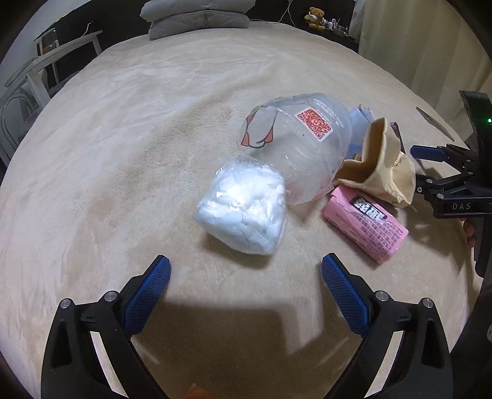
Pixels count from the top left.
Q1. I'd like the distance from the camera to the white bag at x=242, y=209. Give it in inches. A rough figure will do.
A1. 4 in.

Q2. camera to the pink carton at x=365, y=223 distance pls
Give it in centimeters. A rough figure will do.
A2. 11 cm.

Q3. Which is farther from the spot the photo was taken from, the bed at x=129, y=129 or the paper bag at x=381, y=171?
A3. The bed.

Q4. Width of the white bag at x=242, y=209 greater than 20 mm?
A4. Yes.

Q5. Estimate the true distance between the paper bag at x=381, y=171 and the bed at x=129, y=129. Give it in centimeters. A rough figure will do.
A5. 23 cm.

